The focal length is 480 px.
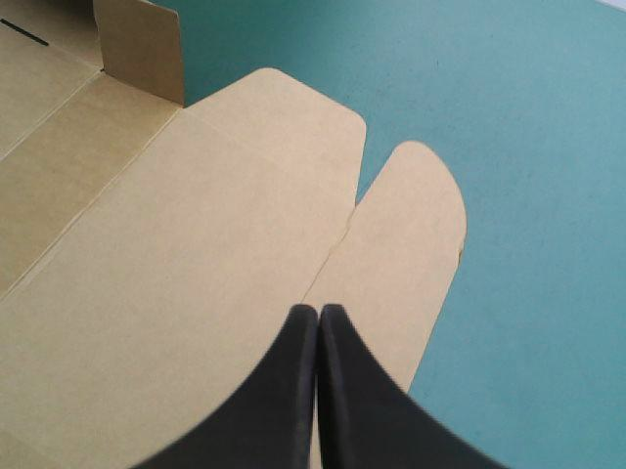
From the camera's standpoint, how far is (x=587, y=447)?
36.1cm

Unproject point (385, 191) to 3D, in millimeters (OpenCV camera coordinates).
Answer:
(68, -18, 441)

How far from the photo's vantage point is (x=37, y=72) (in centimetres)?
45.0

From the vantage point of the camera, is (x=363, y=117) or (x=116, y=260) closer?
(x=116, y=260)

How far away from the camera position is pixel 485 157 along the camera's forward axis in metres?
0.47

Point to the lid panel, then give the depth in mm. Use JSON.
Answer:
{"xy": [177, 254], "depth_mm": 387}

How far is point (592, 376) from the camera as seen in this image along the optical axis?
1.262 feet

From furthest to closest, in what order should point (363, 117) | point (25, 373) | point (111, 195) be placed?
point (363, 117), point (111, 195), point (25, 373)

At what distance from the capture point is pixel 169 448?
6.3 centimetres

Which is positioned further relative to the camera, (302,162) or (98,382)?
(302,162)

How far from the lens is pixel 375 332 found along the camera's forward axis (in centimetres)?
37.7

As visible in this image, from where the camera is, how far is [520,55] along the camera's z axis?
549mm

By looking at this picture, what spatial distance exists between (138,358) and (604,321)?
1.224 feet

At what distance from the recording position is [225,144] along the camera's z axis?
443mm

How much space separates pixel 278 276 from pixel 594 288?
0.27 meters

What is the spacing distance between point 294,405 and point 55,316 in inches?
13.17

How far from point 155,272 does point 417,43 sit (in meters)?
0.37

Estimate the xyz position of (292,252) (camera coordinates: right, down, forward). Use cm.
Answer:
(-1.6, 3.4, 40.1)
